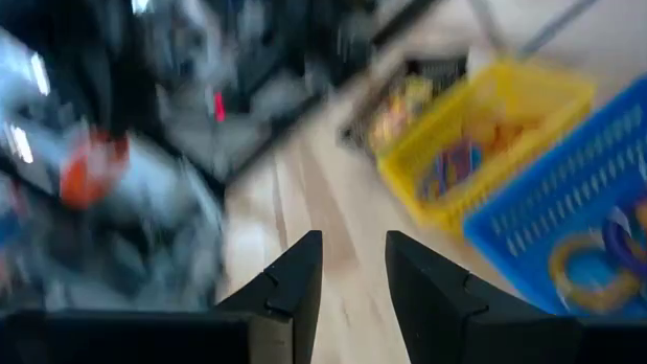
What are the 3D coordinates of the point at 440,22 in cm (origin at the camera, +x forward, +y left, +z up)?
(56.8, -19.6, 26.6)

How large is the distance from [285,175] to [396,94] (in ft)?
0.81

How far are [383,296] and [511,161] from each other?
16.0cm

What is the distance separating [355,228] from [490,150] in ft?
0.54

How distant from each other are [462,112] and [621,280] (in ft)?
0.64

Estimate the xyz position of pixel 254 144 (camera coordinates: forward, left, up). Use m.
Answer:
(0.759, 0.154, 0.082)

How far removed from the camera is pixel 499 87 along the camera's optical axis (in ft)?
1.08

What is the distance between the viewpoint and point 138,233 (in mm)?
796

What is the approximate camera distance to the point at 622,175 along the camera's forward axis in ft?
0.77

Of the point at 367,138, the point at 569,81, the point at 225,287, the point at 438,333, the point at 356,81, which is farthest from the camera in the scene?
the point at 356,81

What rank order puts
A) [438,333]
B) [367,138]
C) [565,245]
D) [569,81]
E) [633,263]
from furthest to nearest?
1. [367,138]
2. [569,81]
3. [565,245]
4. [633,263]
5. [438,333]

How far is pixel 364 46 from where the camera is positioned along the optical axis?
0.67 m

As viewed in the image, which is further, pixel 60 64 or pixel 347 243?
pixel 347 243

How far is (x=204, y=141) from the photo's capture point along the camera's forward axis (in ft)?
2.49

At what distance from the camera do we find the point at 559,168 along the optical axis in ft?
0.74

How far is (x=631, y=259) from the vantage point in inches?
7.24

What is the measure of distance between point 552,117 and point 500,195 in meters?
0.12

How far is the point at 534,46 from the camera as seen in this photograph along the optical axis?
0.38 meters

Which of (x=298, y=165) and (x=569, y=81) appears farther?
(x=298, y=165)

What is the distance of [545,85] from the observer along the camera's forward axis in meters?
0.28

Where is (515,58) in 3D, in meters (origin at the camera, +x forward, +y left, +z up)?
(0.391, -0.222, 0.143)

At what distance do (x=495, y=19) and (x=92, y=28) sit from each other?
1.561 ft

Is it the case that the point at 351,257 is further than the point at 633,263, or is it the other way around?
the point at 351,257
